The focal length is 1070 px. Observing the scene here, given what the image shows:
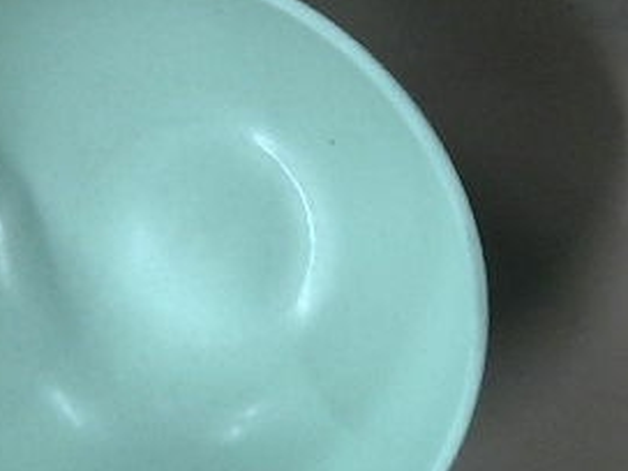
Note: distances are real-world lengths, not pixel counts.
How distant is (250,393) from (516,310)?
0.065m

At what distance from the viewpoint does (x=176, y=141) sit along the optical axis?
0.248 meters

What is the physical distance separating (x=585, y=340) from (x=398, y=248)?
2.34 inches

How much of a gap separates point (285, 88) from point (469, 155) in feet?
0.157

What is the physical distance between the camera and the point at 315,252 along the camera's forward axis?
0.249m

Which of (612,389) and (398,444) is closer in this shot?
(398,444)

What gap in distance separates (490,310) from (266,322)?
0.174 feet

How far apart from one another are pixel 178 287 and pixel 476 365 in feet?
0.280

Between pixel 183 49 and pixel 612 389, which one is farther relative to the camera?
pixel 612 389

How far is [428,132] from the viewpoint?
19.1 centimetres

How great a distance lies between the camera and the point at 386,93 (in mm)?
190

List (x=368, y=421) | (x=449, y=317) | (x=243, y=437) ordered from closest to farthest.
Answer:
1. (x=449, y=317)
2. (x=368, y=421)
3. (x=243, y=437)

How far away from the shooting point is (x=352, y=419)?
0.790ft

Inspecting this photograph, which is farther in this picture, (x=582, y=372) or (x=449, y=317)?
(x=582, y=372)

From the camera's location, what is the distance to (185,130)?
0.808ft

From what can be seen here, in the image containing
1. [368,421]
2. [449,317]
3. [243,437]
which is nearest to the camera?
[449,317]

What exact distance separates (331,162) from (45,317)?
77 millimetres

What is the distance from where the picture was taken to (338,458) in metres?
0.239

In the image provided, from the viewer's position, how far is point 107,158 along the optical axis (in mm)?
251

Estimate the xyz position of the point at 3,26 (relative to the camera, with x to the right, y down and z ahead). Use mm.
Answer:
(-60, -41, 217)

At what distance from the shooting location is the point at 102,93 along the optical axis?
9.50 inches

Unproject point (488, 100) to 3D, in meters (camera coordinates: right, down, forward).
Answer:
(0.040, -0.031, 0.243)

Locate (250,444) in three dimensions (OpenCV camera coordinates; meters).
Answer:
(-0.014, 0.048, 0.255)
